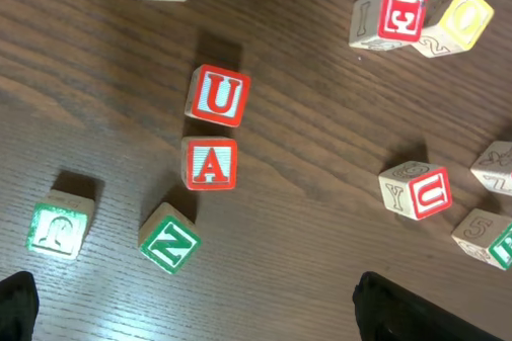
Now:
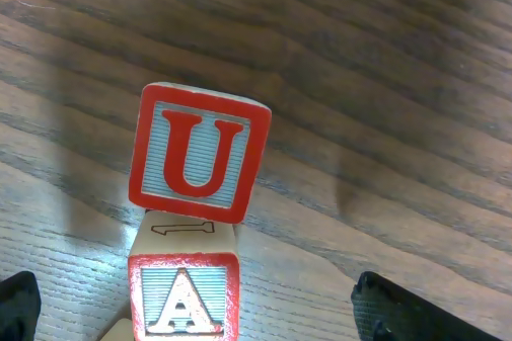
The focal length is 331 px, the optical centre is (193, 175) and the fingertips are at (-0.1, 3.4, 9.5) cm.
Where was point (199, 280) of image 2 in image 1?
[218, 154]
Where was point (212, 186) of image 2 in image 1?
[227, 108]
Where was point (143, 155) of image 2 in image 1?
[199, 93]
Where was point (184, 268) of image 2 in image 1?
[212, 147]
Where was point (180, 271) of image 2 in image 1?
[211, 149]
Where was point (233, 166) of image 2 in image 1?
[235, 99]
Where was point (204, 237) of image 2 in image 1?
[219, 136]
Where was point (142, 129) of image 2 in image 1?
[199, 82]
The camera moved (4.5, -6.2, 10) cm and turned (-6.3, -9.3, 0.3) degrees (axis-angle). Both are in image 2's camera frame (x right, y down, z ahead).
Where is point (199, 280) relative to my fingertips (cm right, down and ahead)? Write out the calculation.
Same point in image 1: (218, 154)
Lens distortion: small
Corrected for the turn = (218, 154) rotated by (6.3, 9.3, -0.3) degrees = (274, 116)
Disparity in y = 116 - 280 = -164 px
Pixels from centre = 116 - 175 = -59 px
Depth = (focal length · move down - pixels from centre · move ahead) / disparity = (331 · (-6.2) - (-59) · 10) / (-164) = (-2052.2 - (-590)) / (-164) = -1462.2 / (-164) = 8.9 cm
Right of the camera = (x - centre x) · depth / focal length = (199 - 193) · 8.9 / 331 = 0.2 cm
Down from the camera = (y - centre y) · depth / focal length = (280 - 175) · 8.9 / 331 = 2.8 cm
Offset = (right, down, depth) - fingertips = (0.2, 2.8, 8.9) - (-0.1, 3.4, 9.5) = (0.3, -0.6, -0.6) cm
Between the fingers? yes
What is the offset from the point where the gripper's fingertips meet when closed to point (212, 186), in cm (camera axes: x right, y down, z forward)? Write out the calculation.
Same point in image 1: (227, 108)
Lens distortion: small
Corrected for the turn = (227, 108) rotated by (6.3, 9.3, -0.3) degrees = (284, 66)
Disparity in y = 66 - 186 = -120 px
Pixels from centre = 66 - 175 = -109 px
Depth = (focal length · move down - pixels from centre · move ahead) / disparity = (331 · (-6.2) - (-109) · 10) / (-120) = (-2052.2 - (-1090)) / (-120) = -962.2 / (-120) = 8.0 cm
Right of the camera = (x - centre x) · depth / focal length = (212 - 193) · 8.0 / 331 = 0.5 cm
Down from the camera = (y - centre y) · depth / focal length = (186 - 175) · 8.0 / 331 = 0.3 cm
Offset = (right, down, depth) - fingertips = (0.5, 0.3, 8.0) - (-0.1, 3.4, 9.5) = (0.6, -3.1, -1.5) cm
Between the fingers? no
